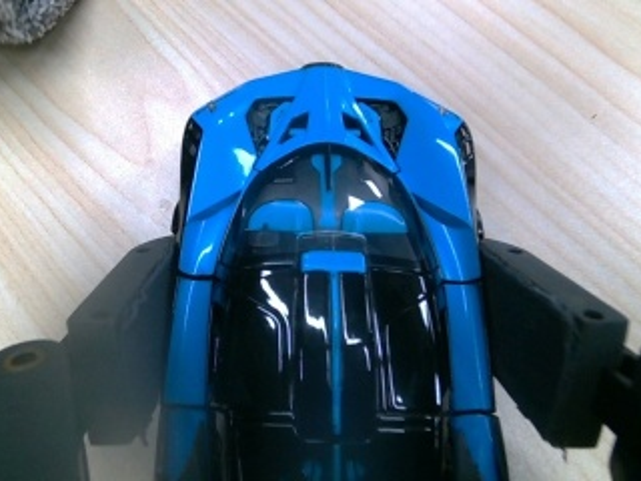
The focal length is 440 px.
**Question:** Is the camera more than 20 centimetres away from the car @ (325, 201)?
**Answer:** No.

**Question:** Out of the spot at pixel (131, 245) and the spot at pixel (331, 249), which one is the farther away?
**Answer:** The spot at pixel (131, 245).

**Question:** Report the depth value at the spot at pixel (489, 107). Report lengths in cm. No need to be exact.
**Answer:** 14 centimetres.

**Question:** How far is the spot at pixel (433, 449) from where the picture was taken? Report lengths in cm. No need to be exact.
**Answer:** 7 centimetres.

**Question:** Give me the direct distance from the car @ (325, 201) to the spot at pixel (131, 245). Report lengths in cm. No need to be exact.
**Answer:** 6 centimetres.

**Question:** What's the camera depth reading for the spot at pixel (167, 361)? Report lengths in cm. No need to be exact.
**Answer:** 8 centimetres.

